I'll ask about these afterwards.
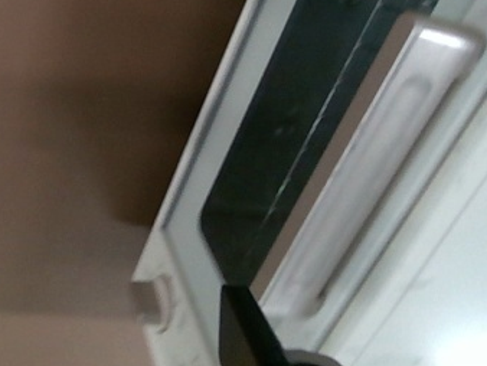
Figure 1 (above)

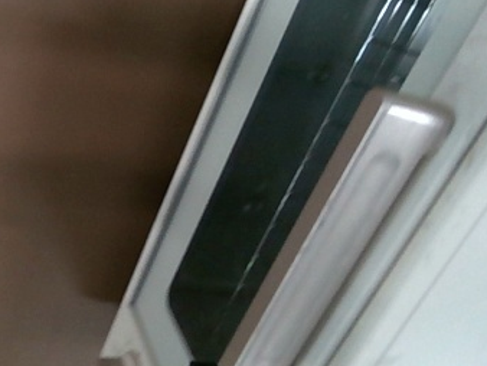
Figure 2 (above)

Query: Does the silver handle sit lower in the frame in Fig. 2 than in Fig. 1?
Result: yes
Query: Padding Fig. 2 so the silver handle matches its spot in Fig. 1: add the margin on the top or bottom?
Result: bottom
